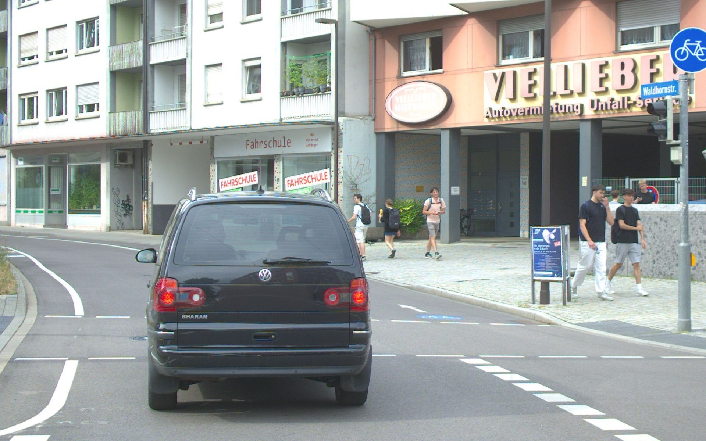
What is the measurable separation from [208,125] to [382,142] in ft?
29.7

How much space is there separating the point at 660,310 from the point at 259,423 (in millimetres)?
11158

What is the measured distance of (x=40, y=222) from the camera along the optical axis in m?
59.7

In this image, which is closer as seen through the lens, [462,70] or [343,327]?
[343,327]

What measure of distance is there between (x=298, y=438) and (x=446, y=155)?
114ft

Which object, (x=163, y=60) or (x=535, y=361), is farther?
(x=163, y=60)

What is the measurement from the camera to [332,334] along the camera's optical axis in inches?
355

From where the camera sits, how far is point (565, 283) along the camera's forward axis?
66.3 ft

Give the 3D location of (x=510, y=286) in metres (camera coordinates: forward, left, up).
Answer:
(23.87, -3.02, -1.33)

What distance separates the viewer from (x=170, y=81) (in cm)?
5076

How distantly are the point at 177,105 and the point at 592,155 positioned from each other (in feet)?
57.6

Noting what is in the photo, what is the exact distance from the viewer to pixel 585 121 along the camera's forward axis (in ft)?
118

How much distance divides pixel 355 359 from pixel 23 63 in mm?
54979

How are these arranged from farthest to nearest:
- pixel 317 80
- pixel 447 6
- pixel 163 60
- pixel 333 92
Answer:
pixel 163 60
pixel 317 80
pixel 333 92
pixel 447 6

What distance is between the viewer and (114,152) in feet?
176

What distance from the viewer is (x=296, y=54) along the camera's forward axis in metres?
43.4

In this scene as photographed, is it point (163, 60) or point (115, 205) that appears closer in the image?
point (163, 60)

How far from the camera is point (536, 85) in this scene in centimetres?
3591

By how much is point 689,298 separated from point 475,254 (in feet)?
44.5

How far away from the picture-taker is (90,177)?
56.1 meters

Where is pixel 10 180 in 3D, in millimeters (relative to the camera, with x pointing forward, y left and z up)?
(62909, 17009, 1773)

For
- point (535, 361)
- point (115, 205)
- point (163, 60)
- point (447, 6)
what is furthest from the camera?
point (115, 205)

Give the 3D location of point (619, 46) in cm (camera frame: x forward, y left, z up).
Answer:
(3363, -718, 448)
